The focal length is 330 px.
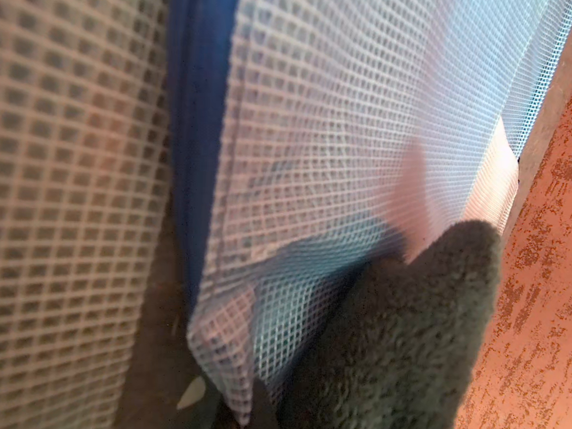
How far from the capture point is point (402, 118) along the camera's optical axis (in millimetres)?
111

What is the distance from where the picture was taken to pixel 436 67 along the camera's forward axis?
0.12m

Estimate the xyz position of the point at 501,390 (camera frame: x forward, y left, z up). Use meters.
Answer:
(0.614, -0.359, -0.280)

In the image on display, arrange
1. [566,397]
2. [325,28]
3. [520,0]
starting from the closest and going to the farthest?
[325,28] < [520,0] < [566,397]

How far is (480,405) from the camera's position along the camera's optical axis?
0.63 m

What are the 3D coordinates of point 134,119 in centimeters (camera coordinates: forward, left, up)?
(5.1, 2.5, 1.4)

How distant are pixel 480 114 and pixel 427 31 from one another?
0.09 metres

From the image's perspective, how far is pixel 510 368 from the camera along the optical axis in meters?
0.61

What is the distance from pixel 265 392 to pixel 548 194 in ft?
2.15

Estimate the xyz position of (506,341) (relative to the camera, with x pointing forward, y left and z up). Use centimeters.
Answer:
(61.1, -36.5, -20.1)

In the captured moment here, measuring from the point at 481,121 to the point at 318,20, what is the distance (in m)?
0.15

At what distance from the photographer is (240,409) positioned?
0.08m

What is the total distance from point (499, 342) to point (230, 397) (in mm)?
673

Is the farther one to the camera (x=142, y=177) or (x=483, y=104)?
(x=483, y=104)

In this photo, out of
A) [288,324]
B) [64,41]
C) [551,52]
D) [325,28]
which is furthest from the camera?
[551,52]

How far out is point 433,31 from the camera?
0.356 ft

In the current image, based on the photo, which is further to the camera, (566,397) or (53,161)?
(566,397)

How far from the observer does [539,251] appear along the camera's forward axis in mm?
591

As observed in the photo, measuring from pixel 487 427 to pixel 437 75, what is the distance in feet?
2.29

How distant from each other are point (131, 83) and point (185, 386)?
6.7cm

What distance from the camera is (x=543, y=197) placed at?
1.931ft

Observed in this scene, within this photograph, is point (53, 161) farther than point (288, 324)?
No

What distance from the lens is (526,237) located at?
1.964ft
